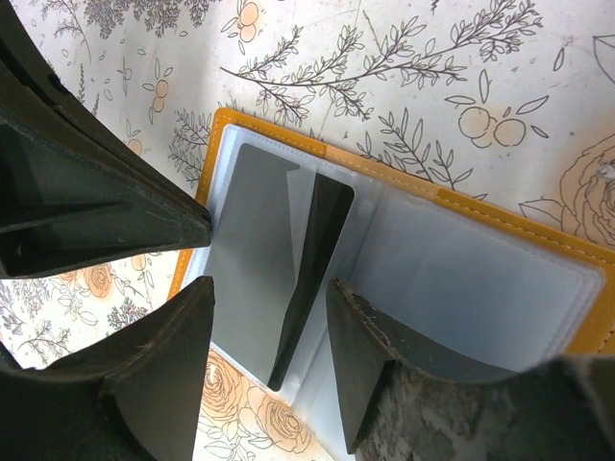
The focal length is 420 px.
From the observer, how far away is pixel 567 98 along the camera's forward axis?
4.66 inches

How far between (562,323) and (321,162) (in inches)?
3.58

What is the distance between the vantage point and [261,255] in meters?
0.167

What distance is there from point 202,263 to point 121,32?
5.55 inches

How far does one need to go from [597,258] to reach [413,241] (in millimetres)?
49

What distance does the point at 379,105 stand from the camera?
0.146 metres

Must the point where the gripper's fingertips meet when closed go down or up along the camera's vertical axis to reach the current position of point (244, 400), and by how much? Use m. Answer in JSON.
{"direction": "down", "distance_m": 0.056}

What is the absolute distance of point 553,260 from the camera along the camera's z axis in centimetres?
12.1

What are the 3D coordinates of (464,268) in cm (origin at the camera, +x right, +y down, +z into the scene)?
(4.8, 1.2, 13.3)

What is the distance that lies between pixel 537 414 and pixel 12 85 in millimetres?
154

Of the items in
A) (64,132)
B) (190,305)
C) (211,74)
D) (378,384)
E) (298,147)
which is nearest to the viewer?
(378,384)

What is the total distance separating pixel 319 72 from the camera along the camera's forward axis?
0.158 m

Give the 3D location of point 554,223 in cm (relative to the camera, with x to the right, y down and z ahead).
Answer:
(6.8, -0.2, 12.1)

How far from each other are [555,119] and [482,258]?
0.142ft

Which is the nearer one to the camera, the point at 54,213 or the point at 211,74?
the point at 54,213

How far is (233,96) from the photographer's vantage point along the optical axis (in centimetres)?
18.0

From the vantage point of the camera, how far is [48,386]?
4.1 cm

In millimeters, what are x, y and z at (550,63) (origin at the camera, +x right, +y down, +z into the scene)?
(67, -46, 120)

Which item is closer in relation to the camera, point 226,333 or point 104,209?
point 104,209

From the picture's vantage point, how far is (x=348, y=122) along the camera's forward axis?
0.152m

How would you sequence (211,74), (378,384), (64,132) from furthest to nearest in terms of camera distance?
1. (211,74)
2. (64,132)
3. (378,384)

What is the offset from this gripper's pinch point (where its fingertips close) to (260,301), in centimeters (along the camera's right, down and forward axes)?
(-0.6, 0.9, 2.0)

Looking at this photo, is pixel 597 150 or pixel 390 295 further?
pixel 390 295

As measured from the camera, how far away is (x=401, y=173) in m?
0.143

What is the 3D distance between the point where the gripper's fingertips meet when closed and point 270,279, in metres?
0.017

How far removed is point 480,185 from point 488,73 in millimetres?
33

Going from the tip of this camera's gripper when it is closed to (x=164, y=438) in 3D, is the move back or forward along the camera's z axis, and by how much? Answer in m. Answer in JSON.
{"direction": "back", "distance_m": 0.067}
